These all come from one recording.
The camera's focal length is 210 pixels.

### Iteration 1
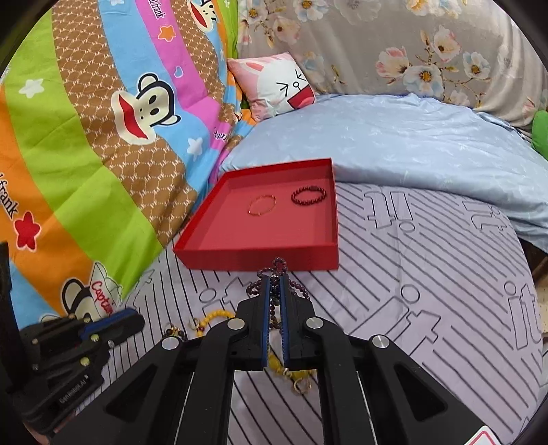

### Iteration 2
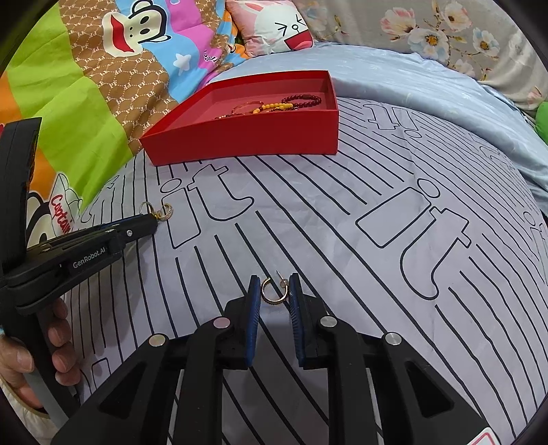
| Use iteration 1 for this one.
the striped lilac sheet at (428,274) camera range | 21.6cm |
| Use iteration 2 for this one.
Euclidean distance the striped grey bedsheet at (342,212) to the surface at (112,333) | 20.8cm |
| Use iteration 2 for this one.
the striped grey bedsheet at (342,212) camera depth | 15.7cm |
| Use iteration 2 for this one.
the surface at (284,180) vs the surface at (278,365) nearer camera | the surface at (278,365) |
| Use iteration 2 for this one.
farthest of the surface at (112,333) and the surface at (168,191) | the surface at (168,191) |
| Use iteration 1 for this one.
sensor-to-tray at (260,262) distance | 27.6cm |
